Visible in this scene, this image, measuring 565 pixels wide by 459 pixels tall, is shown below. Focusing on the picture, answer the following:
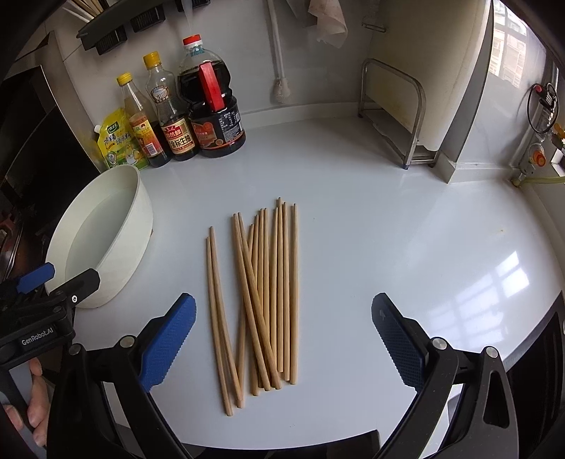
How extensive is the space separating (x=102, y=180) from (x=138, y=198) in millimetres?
208

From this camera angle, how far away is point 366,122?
0.444m

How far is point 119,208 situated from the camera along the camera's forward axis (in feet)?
1.113

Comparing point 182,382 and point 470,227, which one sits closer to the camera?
point 182,382

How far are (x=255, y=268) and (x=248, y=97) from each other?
387 mm

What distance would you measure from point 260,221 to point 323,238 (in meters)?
0.092

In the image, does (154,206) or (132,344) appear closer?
(132,344)

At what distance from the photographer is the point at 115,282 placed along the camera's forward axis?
241 millimetres

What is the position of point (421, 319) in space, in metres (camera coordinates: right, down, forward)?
(0.166, 0.095, 0.212)

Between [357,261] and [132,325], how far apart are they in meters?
0.325

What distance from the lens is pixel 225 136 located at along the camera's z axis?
1.235 ft

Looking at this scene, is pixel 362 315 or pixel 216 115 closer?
pixel 362 315

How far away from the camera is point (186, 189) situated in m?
0.373

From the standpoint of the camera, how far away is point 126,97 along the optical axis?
0.282 m

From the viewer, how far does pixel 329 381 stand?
0.191 meters

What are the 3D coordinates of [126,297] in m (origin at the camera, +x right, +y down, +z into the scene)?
(-0.240, 0.088, 0.261)

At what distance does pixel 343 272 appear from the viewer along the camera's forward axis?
25.8cm

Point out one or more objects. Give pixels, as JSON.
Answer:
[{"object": "metal rack", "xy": [392, 117]}]
